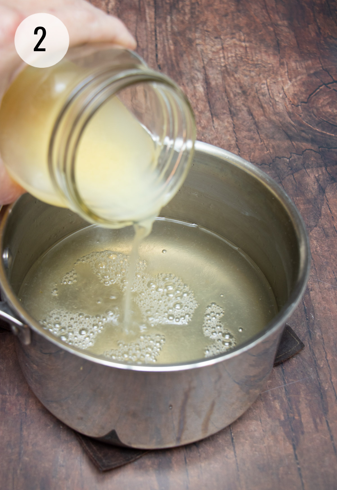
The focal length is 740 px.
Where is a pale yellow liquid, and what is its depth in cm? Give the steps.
Pixel: (162, 299)
Opposite edges: (21, 289), (273, 299)
Size in the image = √((273 − 21)² + (299 − 289)²) = 252 px
Actual size ≈ 16.1 cm
Depth = focal length × actual size / size in the image = 740 × 16.1 / 252 = 47.3 cm
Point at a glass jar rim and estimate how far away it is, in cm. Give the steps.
Pixel: (81, 118)
Opposite edges: (58, 190), (140, 59)
Size in the image = √((140 − 58)² + (190 − 59)²) = 155 px
Actual size ≈ 7.2 cm
Depth = focal length × actual size / size in the image = 740 × 7.2 / 155 = 34.4 cm
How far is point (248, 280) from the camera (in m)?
0.49
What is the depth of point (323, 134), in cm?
58.6
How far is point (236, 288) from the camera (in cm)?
48.6
